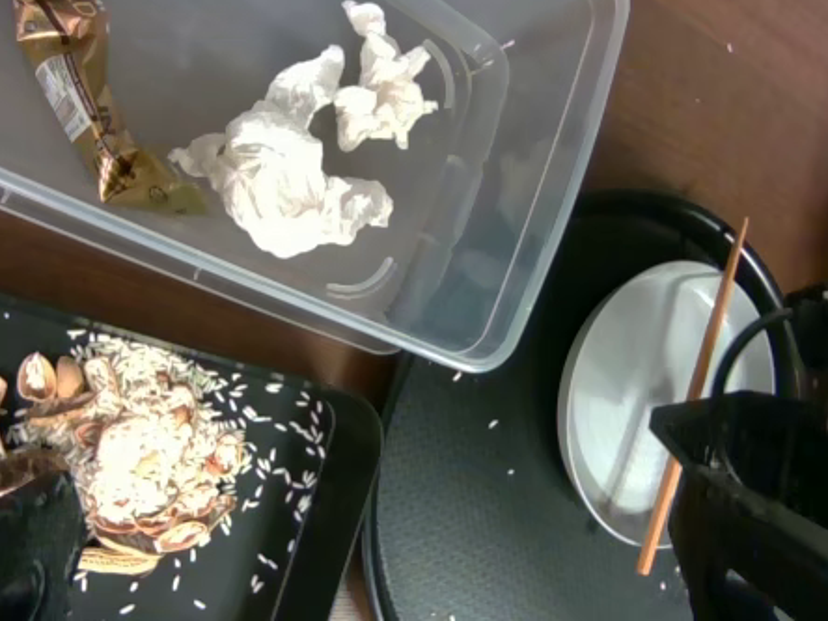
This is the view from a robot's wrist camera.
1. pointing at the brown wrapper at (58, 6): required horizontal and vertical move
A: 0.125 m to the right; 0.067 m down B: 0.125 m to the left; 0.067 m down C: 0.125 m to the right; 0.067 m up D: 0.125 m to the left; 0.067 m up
D
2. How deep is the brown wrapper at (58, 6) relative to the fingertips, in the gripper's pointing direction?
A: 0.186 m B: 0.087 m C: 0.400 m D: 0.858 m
A
